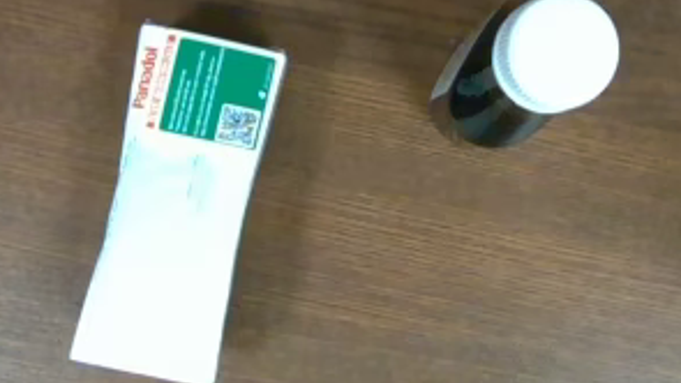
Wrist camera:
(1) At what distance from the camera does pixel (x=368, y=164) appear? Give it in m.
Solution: approximately 0.297 meters
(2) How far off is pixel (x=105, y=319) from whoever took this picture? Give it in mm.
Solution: approximately 264 millimeters
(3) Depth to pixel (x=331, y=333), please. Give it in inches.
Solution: approximately 11.8 inches
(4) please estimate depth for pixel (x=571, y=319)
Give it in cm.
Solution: approximately 30.0 centimeters
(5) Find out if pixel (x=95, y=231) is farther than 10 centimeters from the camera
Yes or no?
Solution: yes
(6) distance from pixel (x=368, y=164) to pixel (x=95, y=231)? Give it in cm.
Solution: approximately 10.8 centimeters
